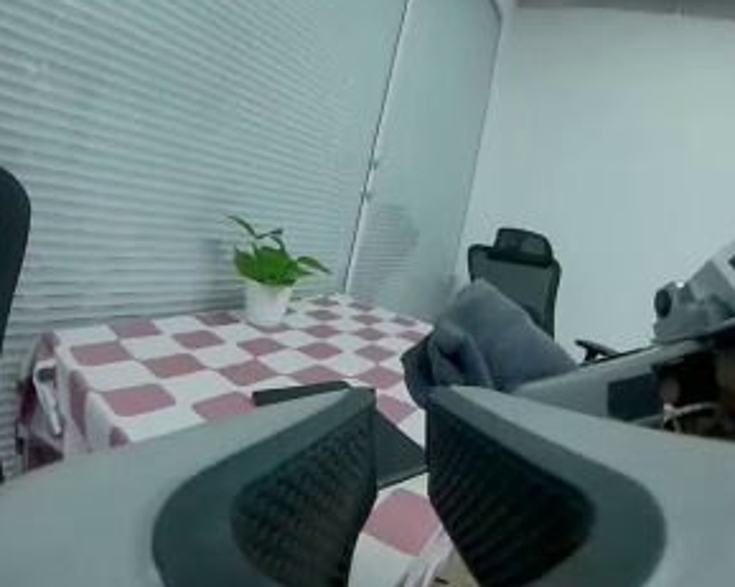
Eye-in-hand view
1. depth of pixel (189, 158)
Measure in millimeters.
706 mm
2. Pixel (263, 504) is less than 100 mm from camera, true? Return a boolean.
true
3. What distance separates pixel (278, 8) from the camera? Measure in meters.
0.727 m
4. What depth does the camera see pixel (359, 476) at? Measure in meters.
0.107 m
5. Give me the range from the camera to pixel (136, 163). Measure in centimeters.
61.7 cm
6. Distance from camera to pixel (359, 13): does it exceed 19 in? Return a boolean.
true
